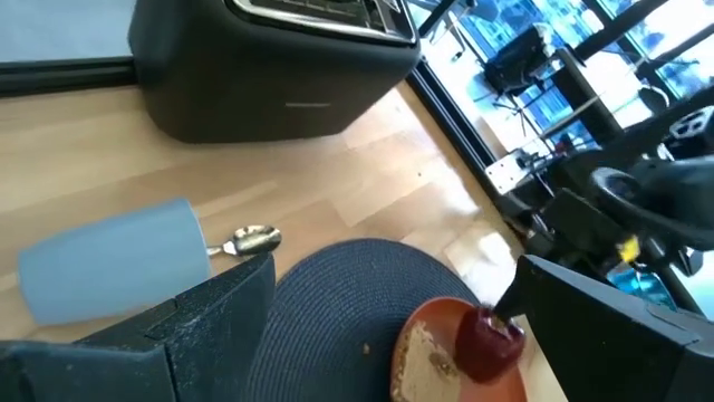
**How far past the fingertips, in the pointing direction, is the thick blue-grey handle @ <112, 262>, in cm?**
Roughly 10.8 cm.

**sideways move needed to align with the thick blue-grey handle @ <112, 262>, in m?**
Left 0.171 m.

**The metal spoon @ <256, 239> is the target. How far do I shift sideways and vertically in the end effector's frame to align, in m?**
Left 0.111 m; down 0.094 m.

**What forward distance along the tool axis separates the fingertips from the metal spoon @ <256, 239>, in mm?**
Roughly 217 mm.

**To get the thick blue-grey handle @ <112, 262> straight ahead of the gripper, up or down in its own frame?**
Down.

